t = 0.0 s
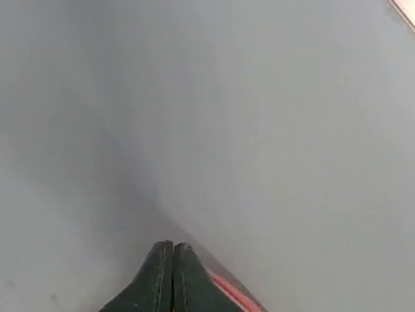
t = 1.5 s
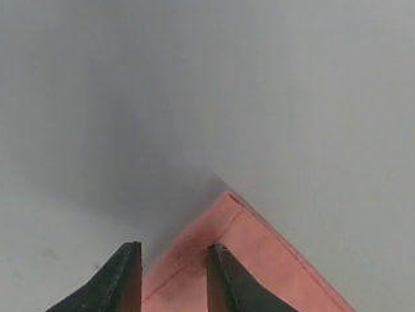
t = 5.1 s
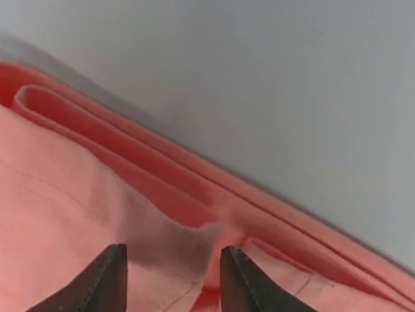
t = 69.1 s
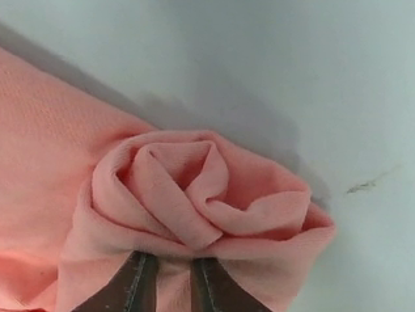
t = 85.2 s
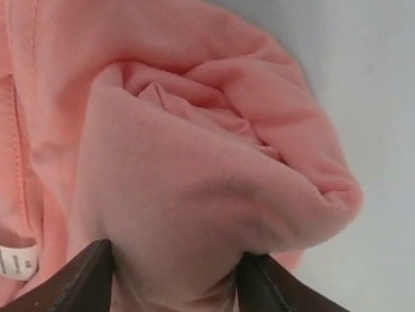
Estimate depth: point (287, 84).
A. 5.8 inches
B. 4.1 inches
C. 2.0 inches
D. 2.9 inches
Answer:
A
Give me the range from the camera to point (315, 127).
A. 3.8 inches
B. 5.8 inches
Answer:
B
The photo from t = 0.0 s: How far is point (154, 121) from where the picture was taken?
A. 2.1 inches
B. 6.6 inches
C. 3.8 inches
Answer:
B
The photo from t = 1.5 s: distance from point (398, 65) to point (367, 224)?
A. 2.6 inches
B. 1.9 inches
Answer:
B
